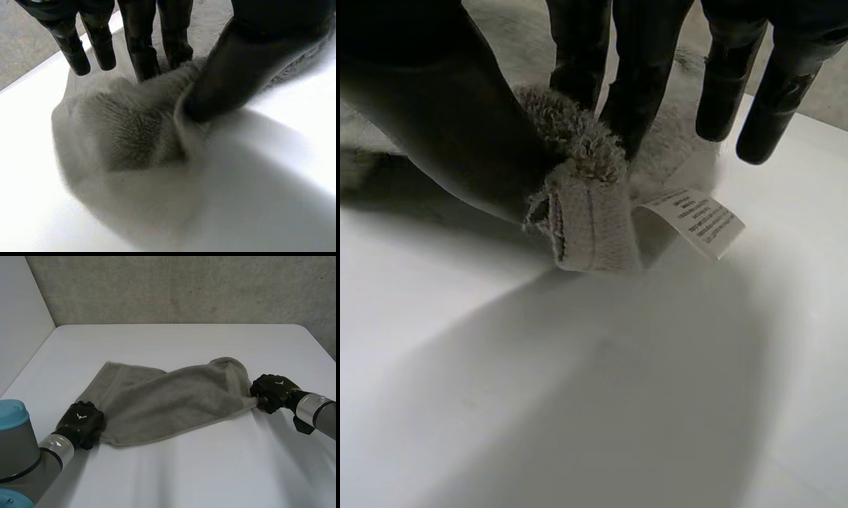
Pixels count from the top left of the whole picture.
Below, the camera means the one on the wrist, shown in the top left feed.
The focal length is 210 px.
The spot at pixel (x=112, y=15) lies at roughly twenty-five inches from the camera.
The range from the camera to the spot at pixel (x=26, y=56) is twenty-three inches.
The spot at pixel (x=21, y=29) lies at a distance from the spot at pixel (x=112, y=15) of about ten inches.
The 3D distance between the spot at pixel (x=9, y=72) and the spot at pixel (x=46, y=52) comes to four inches.
The depth of the spot at pixel (x=21, y=29) is twenty-two inches.
The distance from the camera to the spot at pixel (x=46, y=52) is twenty-four inches.
The estimated depth of the spot at pixel (x=27, y=32) from the camera is twenty-two inches.
From the lens, the spot at pixel (x=9, y=72) is about twenty-three inches away.
